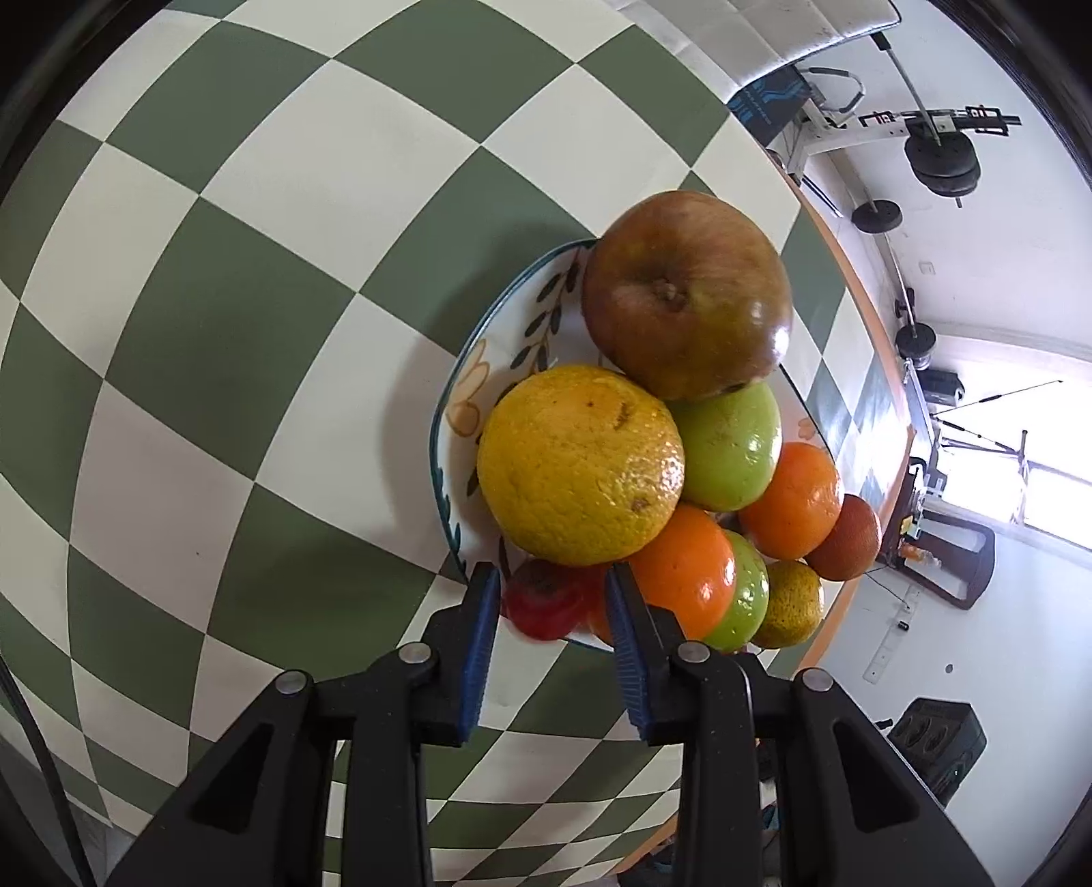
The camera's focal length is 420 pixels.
To avoid crossing, the arm entering from the image's left edge should take which object, the dimpled yellow citrus at [578, 454] or the orange at [794, 516]?
the dimpled yellow citrus
Splitting the photo down the middle, which half would be wrong to throw away if the green fruit at [729, 435] is needed, left or right?
right
Which way would a fan aimed from the orange at [794, 516] at the dimpled yellow citrus at [578, 454] push the air, right or left as seen by the camera?
left
Could the gripper sweep through the whole right half of the photo and hit the green fruit at [729, 435]?
yes
